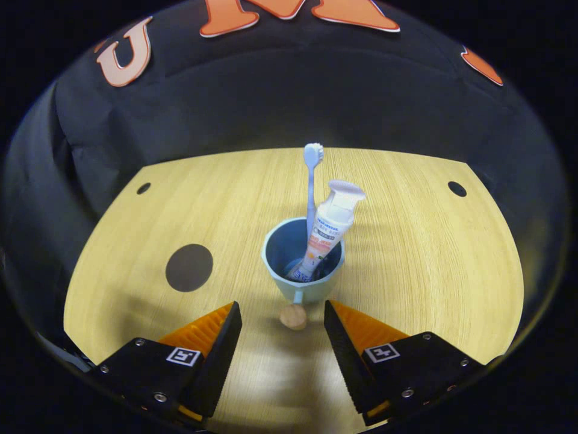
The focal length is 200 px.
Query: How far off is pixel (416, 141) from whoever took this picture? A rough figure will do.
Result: approximately 36cm
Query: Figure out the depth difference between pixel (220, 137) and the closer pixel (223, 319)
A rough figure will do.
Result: approximately 35cm
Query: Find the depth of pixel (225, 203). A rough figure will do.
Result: approximately 38cm
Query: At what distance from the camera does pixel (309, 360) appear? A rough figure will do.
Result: approximately 18cm
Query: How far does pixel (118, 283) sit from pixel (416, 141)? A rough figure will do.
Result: approximately 79cm
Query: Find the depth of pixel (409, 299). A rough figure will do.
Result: approximately 21cm
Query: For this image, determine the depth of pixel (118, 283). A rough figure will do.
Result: approximately 27cm
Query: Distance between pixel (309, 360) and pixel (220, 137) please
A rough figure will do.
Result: approximately 58cm
